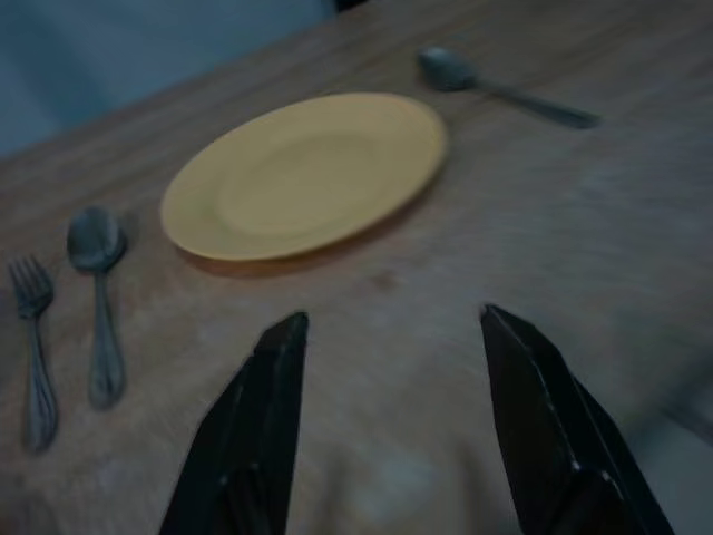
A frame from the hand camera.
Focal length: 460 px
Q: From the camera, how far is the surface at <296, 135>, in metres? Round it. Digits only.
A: 0.40
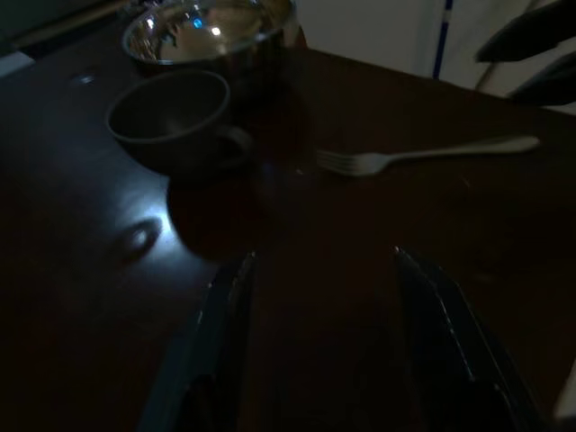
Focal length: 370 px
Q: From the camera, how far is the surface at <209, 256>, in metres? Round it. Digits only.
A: 0.26
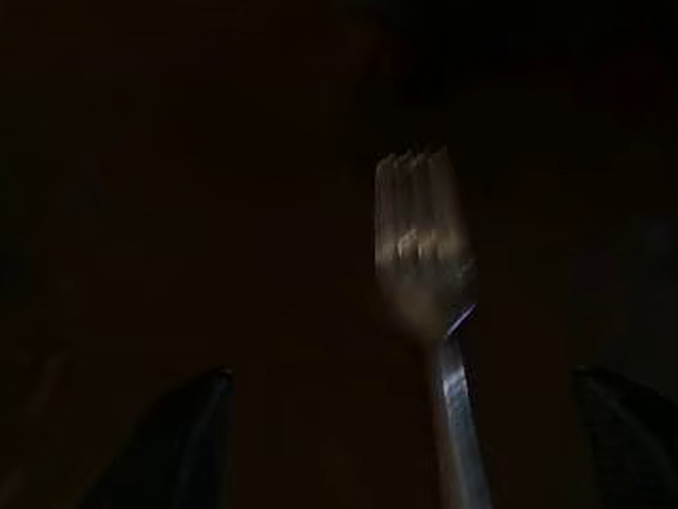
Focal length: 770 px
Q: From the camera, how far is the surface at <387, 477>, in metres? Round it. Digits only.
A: 0.17
